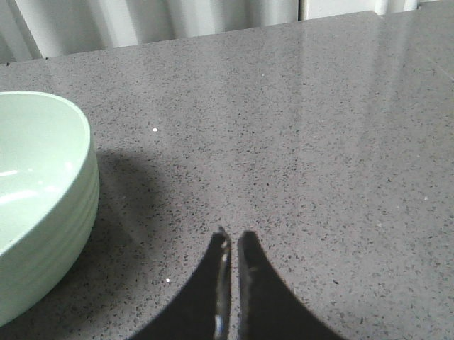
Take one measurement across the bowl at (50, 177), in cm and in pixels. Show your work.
Actual span ≈ 14.5 cm
Edge pixels: (49, 94), (49, 290)
Span in pixels = 290 - 94 = 196 px
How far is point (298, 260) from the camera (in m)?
0.25
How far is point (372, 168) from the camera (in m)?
0.31
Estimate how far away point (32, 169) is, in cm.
31.4
